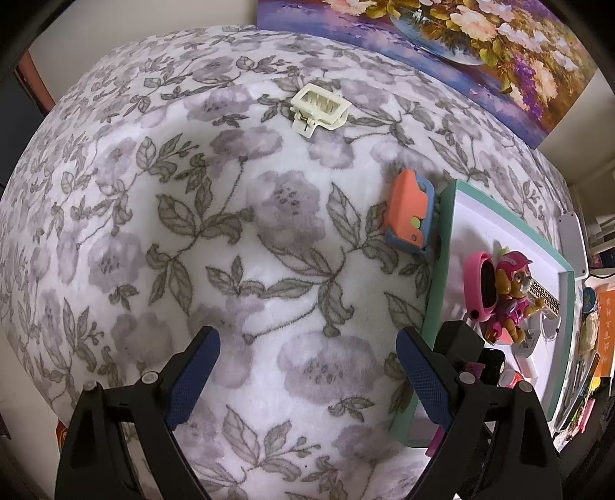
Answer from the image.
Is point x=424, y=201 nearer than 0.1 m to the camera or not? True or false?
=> false
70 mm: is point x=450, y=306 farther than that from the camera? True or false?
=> true
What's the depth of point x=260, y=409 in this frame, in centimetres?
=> 15.0 cm
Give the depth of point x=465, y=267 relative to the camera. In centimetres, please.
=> 16.8 cm
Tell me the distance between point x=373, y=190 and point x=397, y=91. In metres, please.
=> 0.181 m
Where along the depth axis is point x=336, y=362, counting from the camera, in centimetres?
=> 16.3 cm
